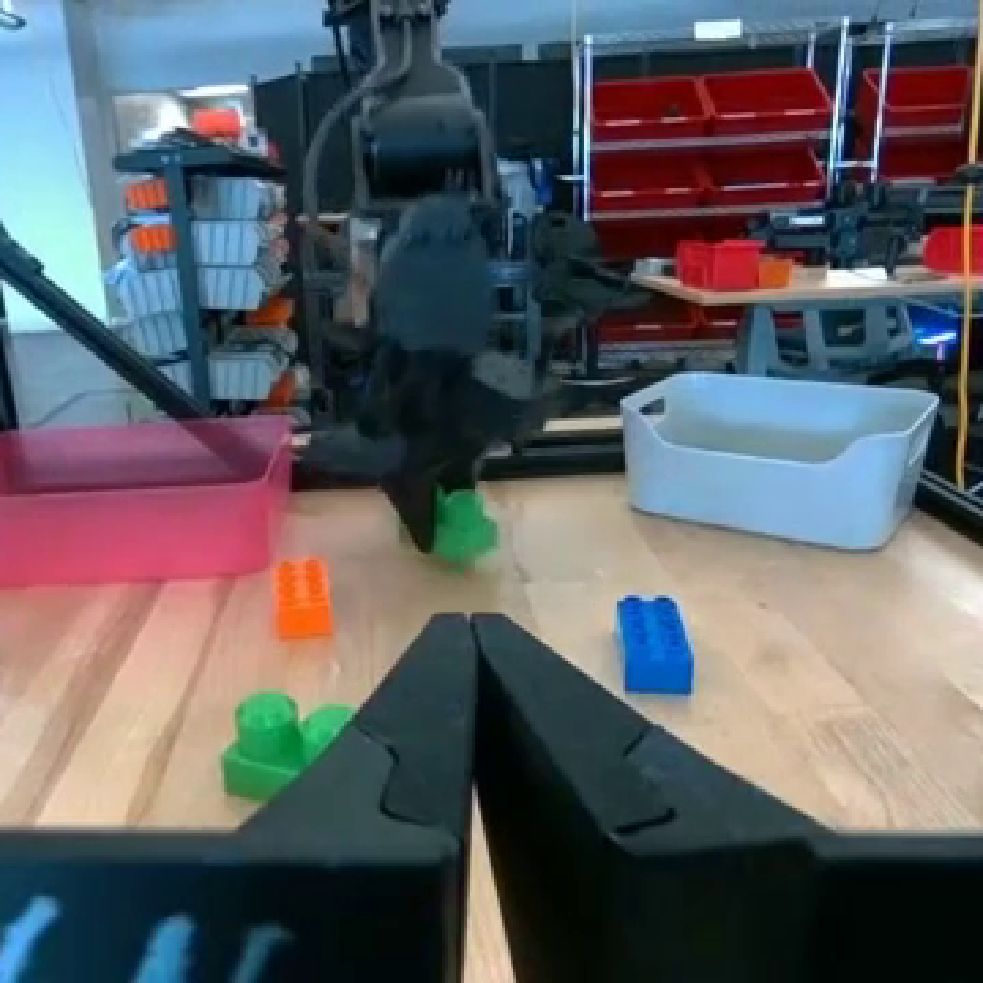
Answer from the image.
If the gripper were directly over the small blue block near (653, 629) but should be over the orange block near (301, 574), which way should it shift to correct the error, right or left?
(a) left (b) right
a
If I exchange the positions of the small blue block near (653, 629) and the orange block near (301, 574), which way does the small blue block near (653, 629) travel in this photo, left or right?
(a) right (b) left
b
